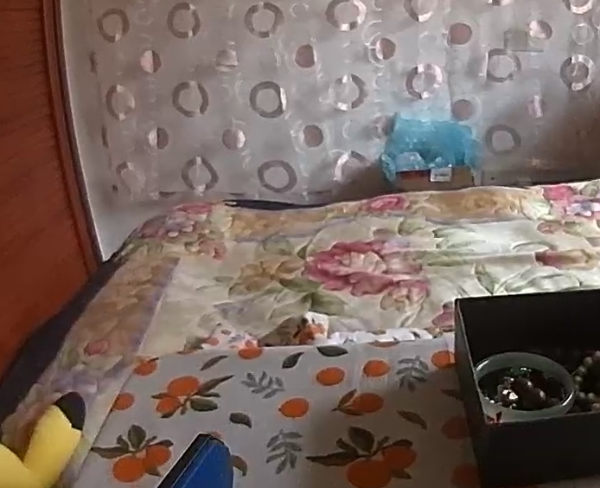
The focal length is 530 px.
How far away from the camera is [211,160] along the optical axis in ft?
7.271

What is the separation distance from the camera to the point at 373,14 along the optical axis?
1945 millimetres

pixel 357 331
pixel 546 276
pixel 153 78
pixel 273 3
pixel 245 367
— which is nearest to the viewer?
pixel 245 367

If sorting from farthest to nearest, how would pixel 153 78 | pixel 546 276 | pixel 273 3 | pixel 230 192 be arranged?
1. pixel 230 192
2. pixel 153 78
3. pixel 273 3
4. pixel 546 276

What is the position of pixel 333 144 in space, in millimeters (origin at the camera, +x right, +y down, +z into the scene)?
(127, -404, 2160)

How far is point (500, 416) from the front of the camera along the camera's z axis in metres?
0.282

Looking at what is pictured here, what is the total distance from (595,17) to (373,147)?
42.61 inches

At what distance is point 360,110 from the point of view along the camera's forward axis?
2101 mm

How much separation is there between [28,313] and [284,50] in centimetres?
141.4

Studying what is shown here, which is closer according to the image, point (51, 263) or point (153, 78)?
point (51, 263)

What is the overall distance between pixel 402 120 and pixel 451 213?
84.4 centimetres

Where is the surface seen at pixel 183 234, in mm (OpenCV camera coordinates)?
(-311, -27, 1392)

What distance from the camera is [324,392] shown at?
0.375 meters

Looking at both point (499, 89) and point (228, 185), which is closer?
point (499, 89)

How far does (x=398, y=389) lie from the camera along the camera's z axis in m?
0.364

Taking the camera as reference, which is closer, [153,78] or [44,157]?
[44,157]

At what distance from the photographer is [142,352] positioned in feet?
2.933

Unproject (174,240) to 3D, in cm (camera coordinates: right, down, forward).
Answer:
(-33.0, -1.1, 136.2)

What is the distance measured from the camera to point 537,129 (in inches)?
79.36

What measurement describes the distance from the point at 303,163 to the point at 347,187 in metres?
0.209

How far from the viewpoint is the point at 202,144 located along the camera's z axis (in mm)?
2193

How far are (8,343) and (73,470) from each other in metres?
0.449

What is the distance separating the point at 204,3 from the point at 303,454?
2.005 meters
